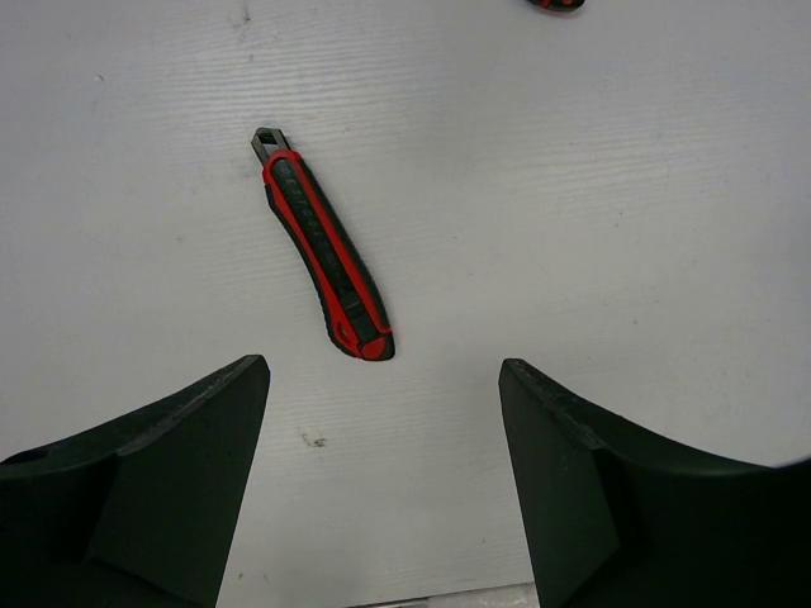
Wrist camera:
Along the line the hand is pointing, how far ahead of the fingertips does the red-and-black utility knife located at (359, 328) lie?
107 mm
How far across, left or right, is the red-and-black utility knife located at (359, 328) from the jaws?
left: 21 mm
